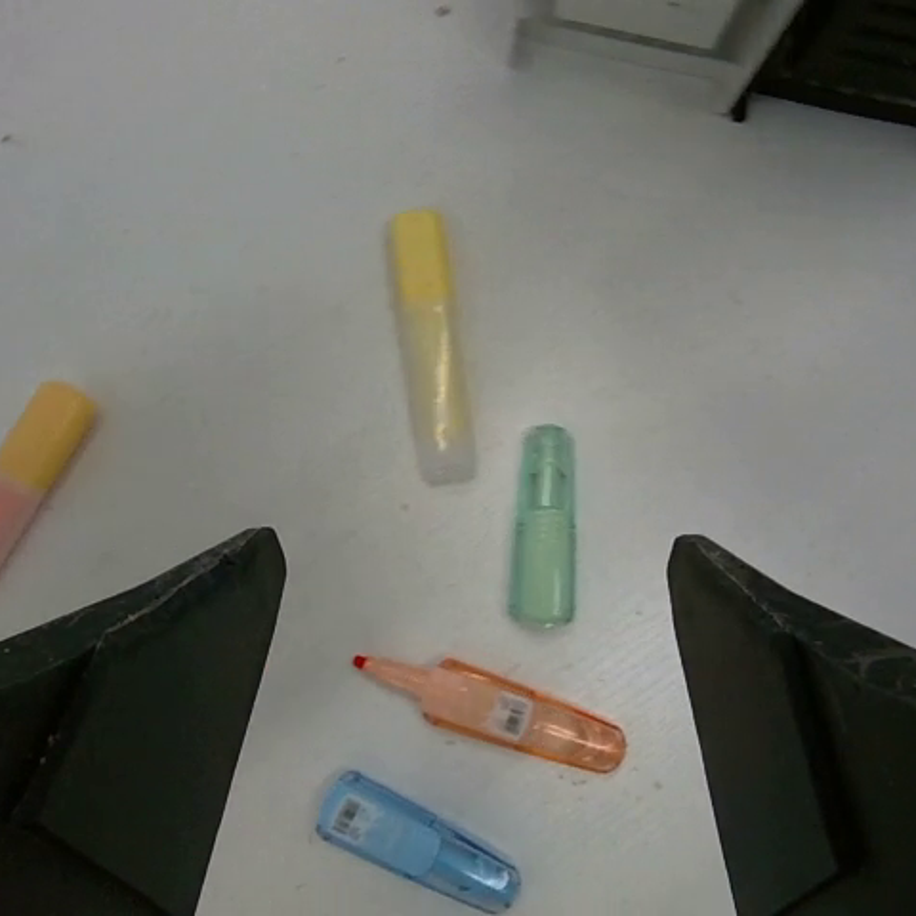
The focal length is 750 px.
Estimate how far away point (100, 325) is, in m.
0.324
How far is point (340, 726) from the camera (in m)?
0.308
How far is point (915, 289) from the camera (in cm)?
35.7
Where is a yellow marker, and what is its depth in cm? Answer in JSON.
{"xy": [432, 344], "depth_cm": 32.0}
